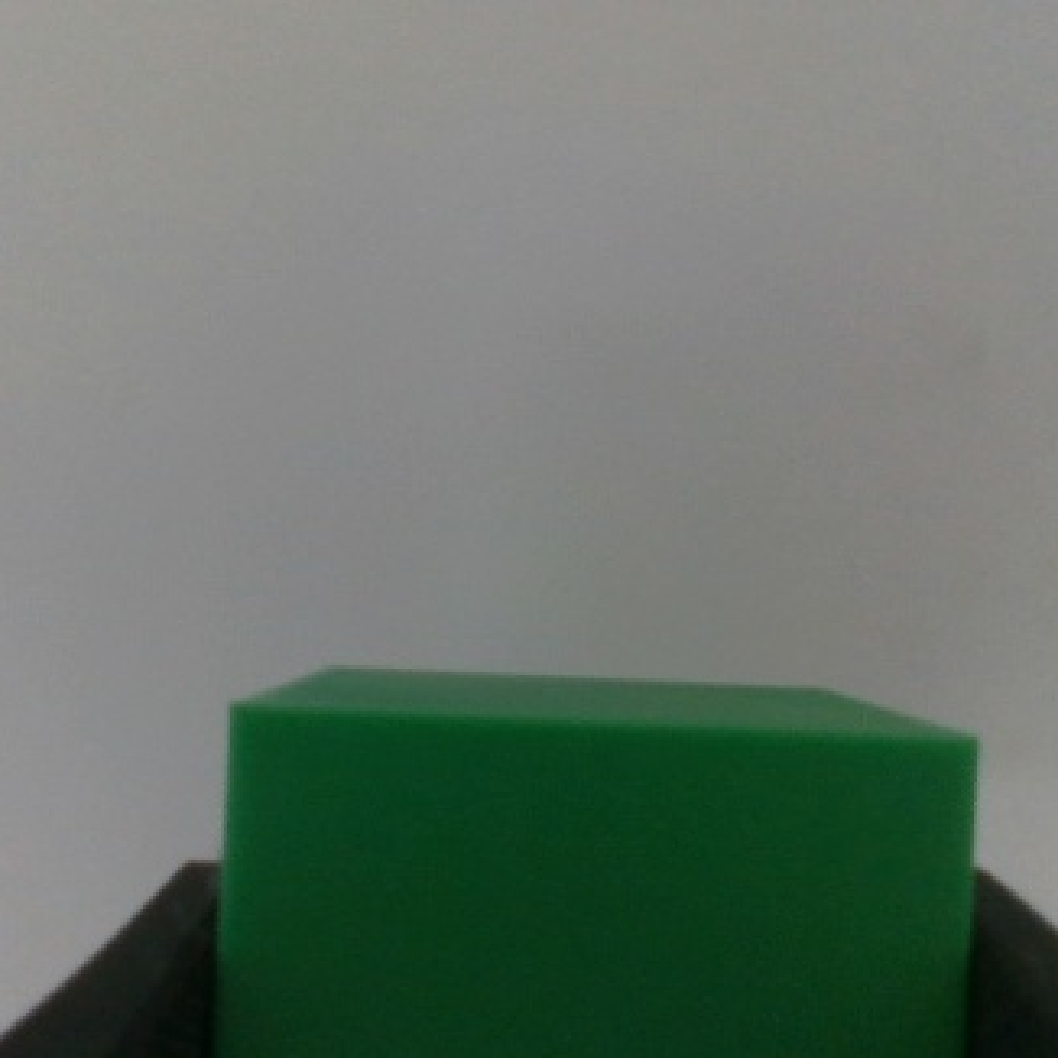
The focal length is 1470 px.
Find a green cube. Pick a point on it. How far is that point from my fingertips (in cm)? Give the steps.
Where the fingertips would meet: at (572, 972), depth ~ 11.9 cm
Green cube: at (595, 926), depth ~ 10.3 cm
Forward = object depth - fingertip depth = 10.3 - 11.9 = -1.6 cm
Right of the fingertips ~ 0.1 cm
Down from the fingertips ~ -0.7 cm
Straight-line distance = sqrt(forward**2 + right**2 + down**2) = sqrt((-1.6)**2 + 0.1**2 + (-0.7)**2) = 1.7 cm
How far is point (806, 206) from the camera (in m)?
0.211
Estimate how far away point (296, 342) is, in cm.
20.6
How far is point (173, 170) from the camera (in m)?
0.205
